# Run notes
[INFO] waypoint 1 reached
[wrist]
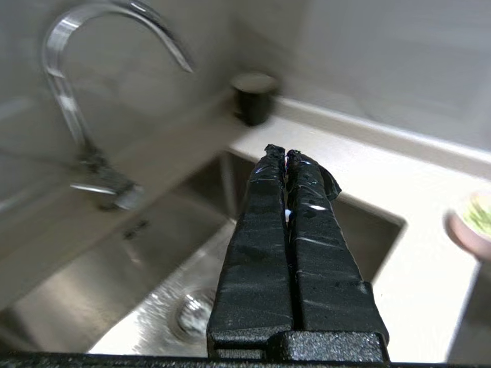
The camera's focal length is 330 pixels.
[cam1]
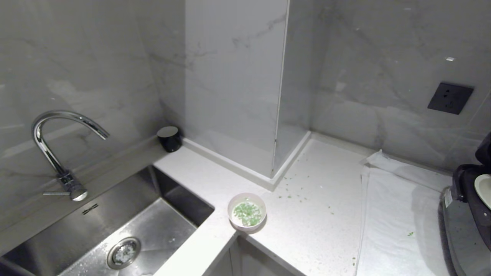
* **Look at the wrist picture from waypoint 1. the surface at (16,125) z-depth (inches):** 20
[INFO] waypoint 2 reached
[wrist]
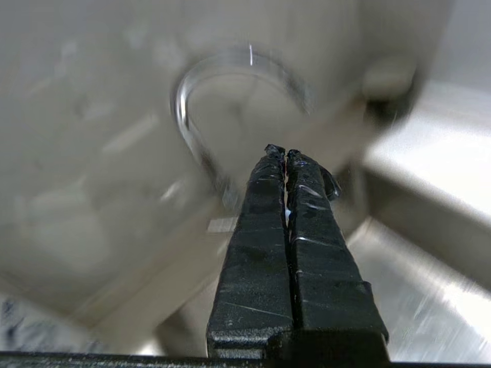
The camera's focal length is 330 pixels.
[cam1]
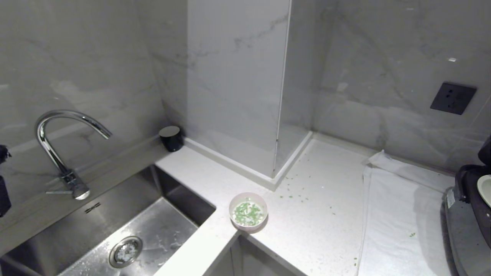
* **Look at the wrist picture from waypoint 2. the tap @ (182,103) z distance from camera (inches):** 18
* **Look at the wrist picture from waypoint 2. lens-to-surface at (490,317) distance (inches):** 22
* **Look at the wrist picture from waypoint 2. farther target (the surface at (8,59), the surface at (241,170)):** surface at (241,170)
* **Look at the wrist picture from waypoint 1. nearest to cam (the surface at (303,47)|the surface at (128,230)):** surface at (128,230)
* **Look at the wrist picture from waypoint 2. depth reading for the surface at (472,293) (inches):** 23
